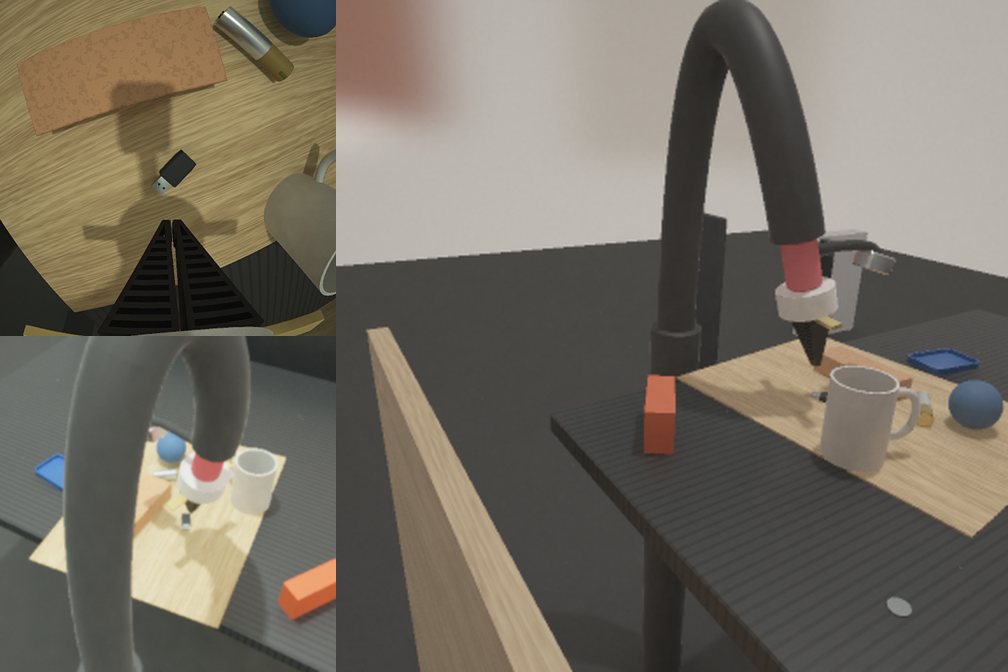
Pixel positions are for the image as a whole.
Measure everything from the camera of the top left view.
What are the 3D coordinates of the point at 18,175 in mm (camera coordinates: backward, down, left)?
(-170, 7, 132)

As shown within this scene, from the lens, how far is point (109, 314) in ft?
0.242

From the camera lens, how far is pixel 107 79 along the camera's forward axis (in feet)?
0.423

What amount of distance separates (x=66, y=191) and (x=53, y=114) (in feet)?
0.245

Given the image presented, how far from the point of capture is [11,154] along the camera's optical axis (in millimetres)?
164

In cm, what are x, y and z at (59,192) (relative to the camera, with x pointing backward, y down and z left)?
(-17.9, 2.2, 9.4)

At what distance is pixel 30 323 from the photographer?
1.233 meters

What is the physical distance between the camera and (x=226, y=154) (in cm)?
18.6

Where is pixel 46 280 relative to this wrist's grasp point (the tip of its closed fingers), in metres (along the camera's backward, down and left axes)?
(-0.066, 0.091, 0.136)

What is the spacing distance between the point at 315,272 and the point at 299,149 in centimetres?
11.6

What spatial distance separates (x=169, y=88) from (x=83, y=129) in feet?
0.252

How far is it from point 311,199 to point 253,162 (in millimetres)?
61

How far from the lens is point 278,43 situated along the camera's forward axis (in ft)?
0.534

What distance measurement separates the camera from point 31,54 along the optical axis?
144 millimetres

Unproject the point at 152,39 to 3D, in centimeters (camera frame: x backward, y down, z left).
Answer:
(-12.5, -8.0, 0.9)

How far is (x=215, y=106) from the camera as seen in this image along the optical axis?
6.83 inches

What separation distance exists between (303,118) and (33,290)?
1604 mm

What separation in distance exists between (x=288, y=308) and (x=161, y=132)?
32.9 centimetres

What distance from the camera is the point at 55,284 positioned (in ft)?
0.680
